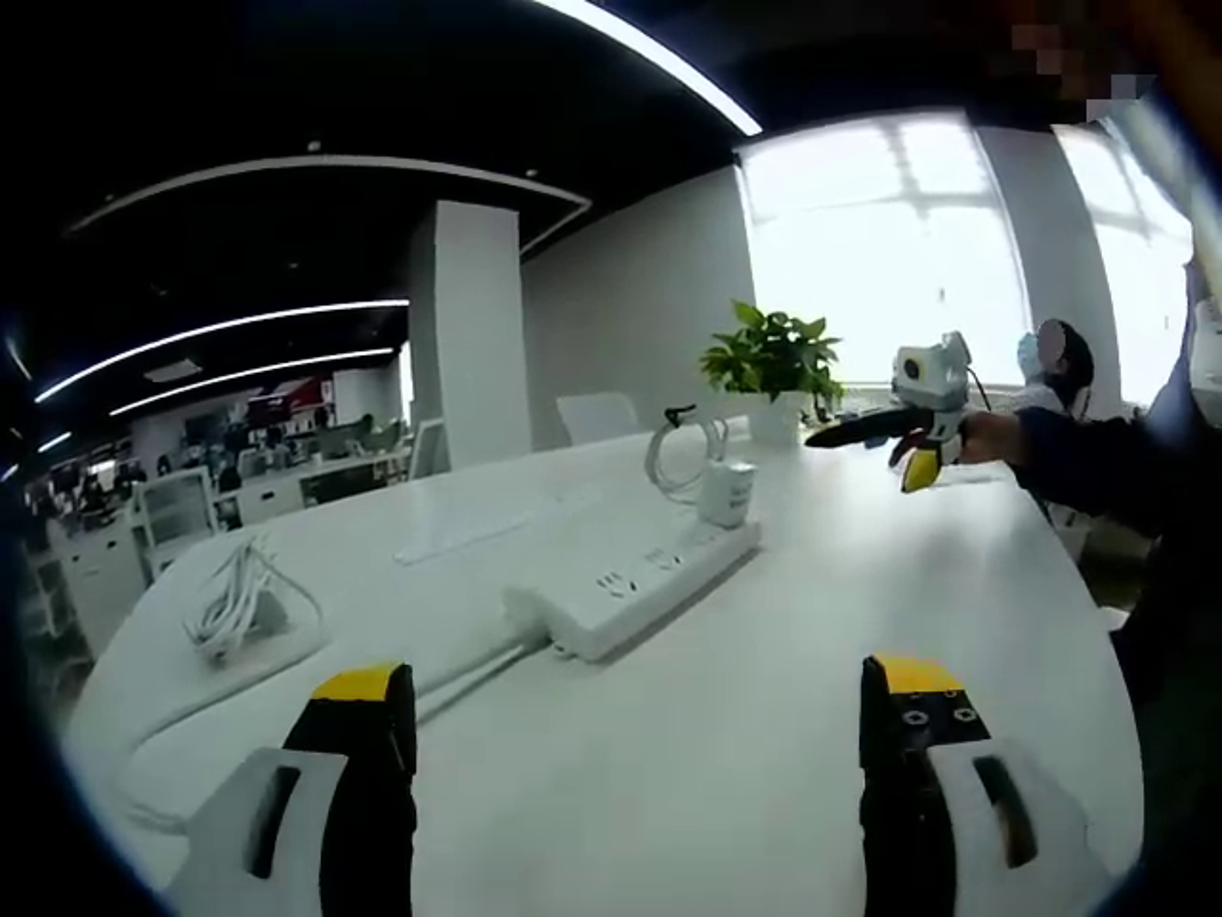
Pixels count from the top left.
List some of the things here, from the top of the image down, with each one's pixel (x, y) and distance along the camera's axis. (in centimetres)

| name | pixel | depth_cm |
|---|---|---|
| green potted plant | [778, 356] | 88.7 |
| white chair | [608, 415] | 163.1 |
| white chair | [428, 453] | 168.7 |
| white charger adapter | [724, 495] | 32.1 |
| white power strip | [600, 587] | 24.2 |

